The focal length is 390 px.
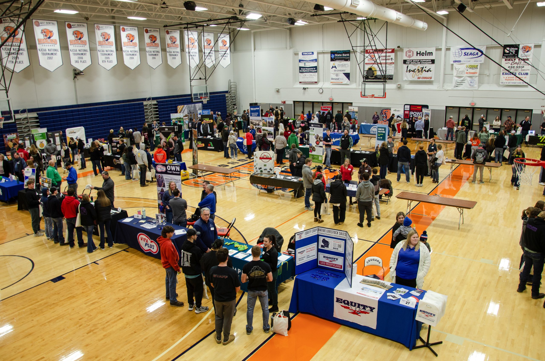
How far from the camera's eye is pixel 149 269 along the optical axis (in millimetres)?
7992

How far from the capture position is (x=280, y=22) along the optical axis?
24.4m

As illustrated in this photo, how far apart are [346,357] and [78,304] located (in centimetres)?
461

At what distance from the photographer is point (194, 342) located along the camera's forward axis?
5.70 metres

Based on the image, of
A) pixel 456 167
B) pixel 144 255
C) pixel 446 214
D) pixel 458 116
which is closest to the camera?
pixel 144 255

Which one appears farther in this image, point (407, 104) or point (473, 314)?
point (407, 104)

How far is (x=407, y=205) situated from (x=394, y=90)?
14530 millimetres

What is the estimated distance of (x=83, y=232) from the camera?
33.5 feet

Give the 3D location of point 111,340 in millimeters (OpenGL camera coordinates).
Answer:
(-2373, -2361, -5820)

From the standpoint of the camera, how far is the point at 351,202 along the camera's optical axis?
38.4 ft

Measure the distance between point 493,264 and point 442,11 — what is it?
15.5 m

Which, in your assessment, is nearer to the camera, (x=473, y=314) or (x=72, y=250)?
(x=473, y=314)

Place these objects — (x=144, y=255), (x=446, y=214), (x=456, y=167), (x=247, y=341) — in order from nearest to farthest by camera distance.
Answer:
1. (x=247, y=341)
2. (x=144, y=255)
3. (x=446, y=214)
4. (x=456, y=167)

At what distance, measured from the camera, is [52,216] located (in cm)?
905

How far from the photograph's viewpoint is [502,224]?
32.5 feet

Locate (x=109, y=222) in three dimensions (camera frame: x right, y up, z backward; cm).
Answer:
(-370, -95, -897)

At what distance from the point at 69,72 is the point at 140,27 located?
5.35m

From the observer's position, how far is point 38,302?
695cm

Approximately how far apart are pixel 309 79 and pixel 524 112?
42.7 ft

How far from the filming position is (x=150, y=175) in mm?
14695

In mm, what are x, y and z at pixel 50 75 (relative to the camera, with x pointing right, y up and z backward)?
(-11124, 5271, -19750)

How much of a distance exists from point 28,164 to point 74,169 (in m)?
1.77

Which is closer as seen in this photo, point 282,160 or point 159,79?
point 282,160
